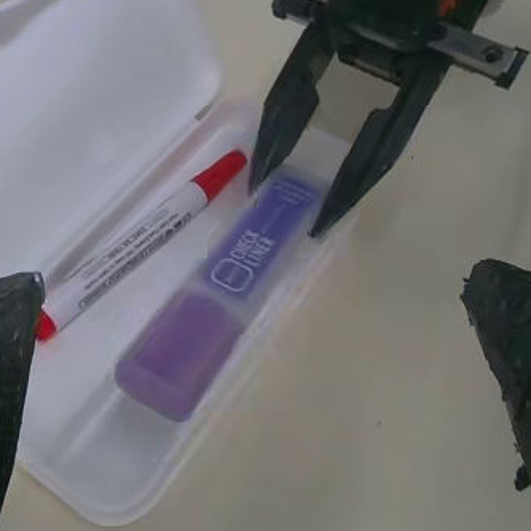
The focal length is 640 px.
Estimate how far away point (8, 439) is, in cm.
8.5
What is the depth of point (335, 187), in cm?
24.6
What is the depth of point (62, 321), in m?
0.26
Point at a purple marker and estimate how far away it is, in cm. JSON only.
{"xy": [169, 369], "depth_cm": 22.6}
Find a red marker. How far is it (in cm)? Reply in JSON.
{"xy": [123, 255], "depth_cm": 27.8}
